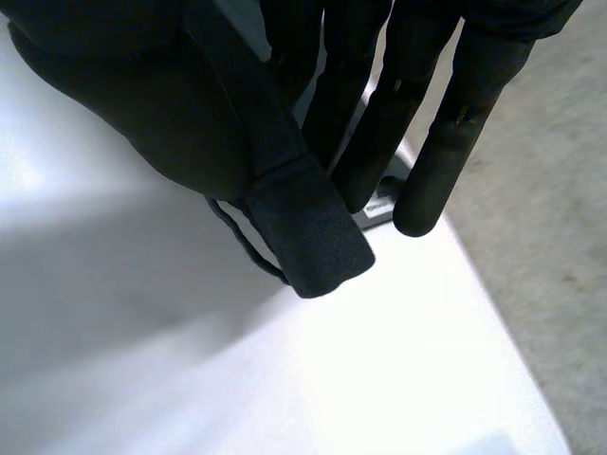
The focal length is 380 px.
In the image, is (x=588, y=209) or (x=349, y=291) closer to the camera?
(x=349, y=291)

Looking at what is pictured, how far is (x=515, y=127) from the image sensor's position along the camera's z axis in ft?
1.69

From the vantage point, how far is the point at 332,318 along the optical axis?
261 mm

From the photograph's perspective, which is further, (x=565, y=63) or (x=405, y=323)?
(x=565, y=63)

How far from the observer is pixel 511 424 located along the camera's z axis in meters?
0.42

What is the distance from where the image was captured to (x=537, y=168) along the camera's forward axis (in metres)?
0.51

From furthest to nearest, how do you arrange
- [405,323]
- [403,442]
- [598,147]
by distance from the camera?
[598,147]
[405,323]
[403,442]

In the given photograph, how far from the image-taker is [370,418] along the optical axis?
0.25 meters

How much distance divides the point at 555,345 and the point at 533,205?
206 mm

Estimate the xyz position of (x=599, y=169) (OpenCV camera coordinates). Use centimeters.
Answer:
(38.2, -7.1, 47.2)

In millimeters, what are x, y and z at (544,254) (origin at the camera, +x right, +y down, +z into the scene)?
(344, 42, 522)

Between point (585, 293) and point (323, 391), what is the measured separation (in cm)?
46.2

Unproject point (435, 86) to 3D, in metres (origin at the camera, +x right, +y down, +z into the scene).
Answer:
(0.206, -0.209, 0.565)

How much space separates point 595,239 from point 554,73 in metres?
0.22

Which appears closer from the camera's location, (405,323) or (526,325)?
(405,323)

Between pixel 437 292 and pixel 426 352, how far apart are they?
0.326ft

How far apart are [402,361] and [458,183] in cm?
35.6

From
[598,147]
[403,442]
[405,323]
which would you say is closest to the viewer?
[403,442]

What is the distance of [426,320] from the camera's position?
370 millimetres

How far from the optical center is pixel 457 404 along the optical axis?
1.124 feet

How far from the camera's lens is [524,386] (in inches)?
19.96

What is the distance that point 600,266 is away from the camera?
1.601 feet

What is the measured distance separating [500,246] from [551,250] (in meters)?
0.06
